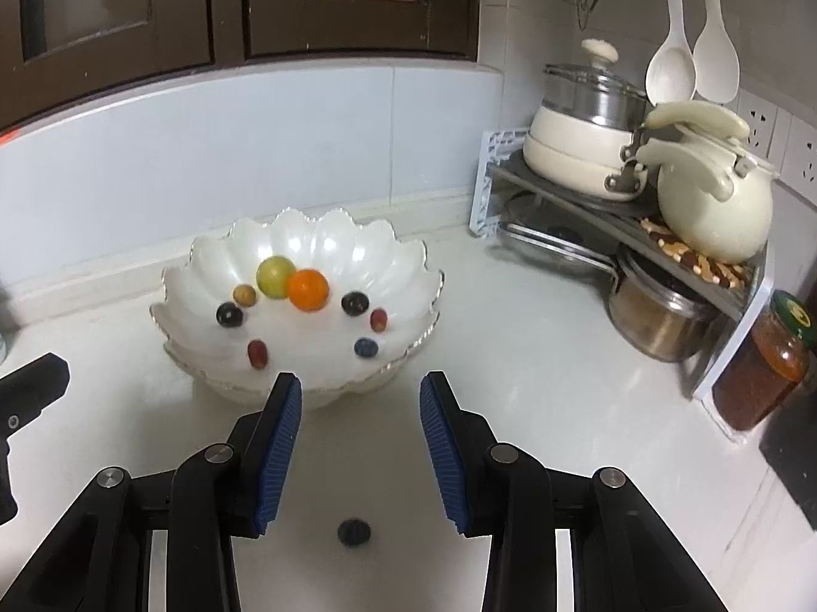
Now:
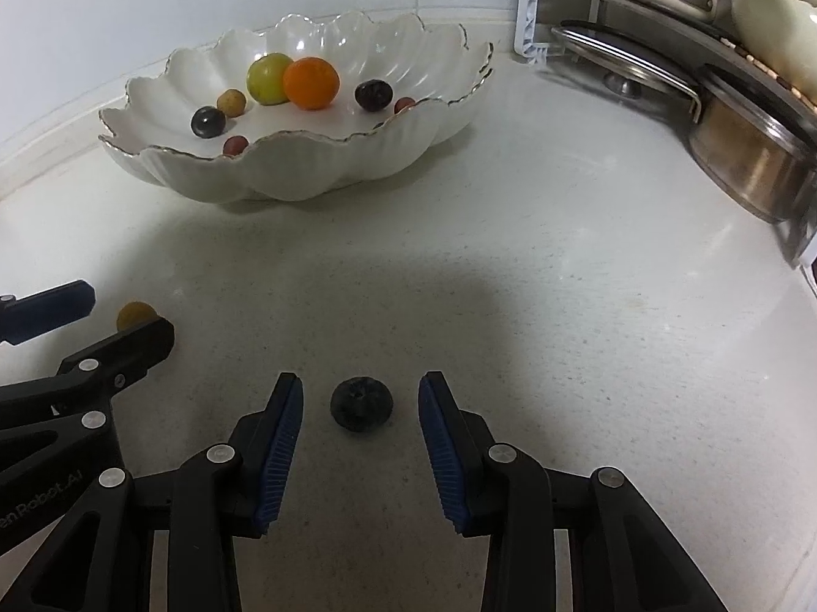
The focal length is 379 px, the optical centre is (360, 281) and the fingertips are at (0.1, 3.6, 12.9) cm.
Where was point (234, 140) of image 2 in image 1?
[254, 346]
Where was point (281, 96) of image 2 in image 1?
[284, 295]
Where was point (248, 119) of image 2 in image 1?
[258, 312]
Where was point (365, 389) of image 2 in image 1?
[356, 525]
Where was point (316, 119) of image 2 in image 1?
[312, 323]
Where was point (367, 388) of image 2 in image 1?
[357, 524]
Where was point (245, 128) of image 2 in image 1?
[257, 323]
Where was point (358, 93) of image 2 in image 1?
[343, 302]
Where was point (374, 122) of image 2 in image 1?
[356, 331]
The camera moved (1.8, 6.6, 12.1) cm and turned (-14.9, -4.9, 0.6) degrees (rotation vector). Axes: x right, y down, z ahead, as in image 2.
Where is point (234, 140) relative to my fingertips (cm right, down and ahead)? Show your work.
Same point in image 1: (254, 346)
Lens distortion: too large to triangulate
Estimated depth ≈ 23.9 cm
Right of the camera ≈ -8.8 cm
Down from the camera ≈ -9.7 cm
From the fingertips = (right, down, depth) − fingertips = (-8.8, -9.7, 23.9) − (0.1, 3.6, 12.9) = (-8.9, -13.3, 11.0) cm
If I closed now, would that point be between the fingertips? no
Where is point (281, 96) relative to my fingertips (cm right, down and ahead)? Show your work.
Same point in image 1: (284, 295)
Lens distortion: too large to triangulate
Estimated depth ≈ 29.3 cm
Right of the camera ≈ -6.8 cm
Down from the camera ≈ -15.9 cm
From the fingertips = (right, down, depth) − fingertips = (-6.8, -15.9, 29.3) − (0.1, 3.6, 12.9) = (-6.9, -19.5, 16.4) cm
If I closed now, would that point be between the fingertips? no
